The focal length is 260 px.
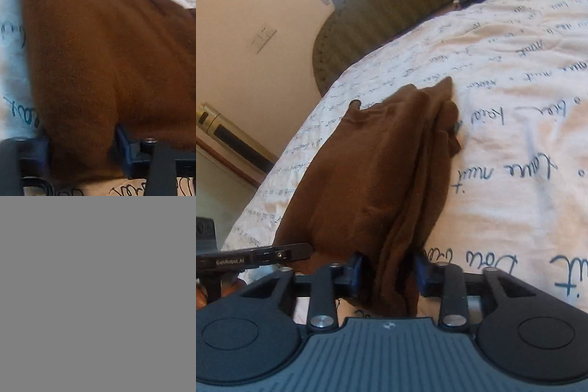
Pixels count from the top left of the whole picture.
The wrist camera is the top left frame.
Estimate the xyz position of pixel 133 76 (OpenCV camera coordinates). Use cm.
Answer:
(2.3, -1.4, 16.9)

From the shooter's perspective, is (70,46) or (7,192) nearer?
(7,192)

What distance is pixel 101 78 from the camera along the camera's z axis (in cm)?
14.6

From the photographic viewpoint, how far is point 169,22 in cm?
24.1

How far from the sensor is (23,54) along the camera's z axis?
178 mm

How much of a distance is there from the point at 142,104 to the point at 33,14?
0.313 feet

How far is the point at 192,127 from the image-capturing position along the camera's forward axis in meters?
0.19

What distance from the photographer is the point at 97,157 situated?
129 millimetres

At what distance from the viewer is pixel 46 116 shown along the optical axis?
13.3 cm

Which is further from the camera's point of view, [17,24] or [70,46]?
[17,24]

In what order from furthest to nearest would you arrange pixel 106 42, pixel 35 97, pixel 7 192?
pixel 106 42 → pixel 35 97 → pixel 7 192

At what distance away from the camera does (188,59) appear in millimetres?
223

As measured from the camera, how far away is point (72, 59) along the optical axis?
14.5cm

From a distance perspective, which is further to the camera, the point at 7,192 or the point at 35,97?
the point at 35,97

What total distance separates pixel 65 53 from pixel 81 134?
0.05 metres

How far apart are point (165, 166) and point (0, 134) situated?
95 millimetres

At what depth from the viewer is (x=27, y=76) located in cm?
17.0

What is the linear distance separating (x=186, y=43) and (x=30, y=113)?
15.9 centimetres

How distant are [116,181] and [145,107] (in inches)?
2.00

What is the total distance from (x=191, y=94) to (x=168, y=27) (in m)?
0.07

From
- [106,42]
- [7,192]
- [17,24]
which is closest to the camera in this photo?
[7,192]

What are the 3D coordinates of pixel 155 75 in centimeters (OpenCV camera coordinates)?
(4.1, -1.6, 18.2)

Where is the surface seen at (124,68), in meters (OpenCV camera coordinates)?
(0.017, -0.019, 0.168)
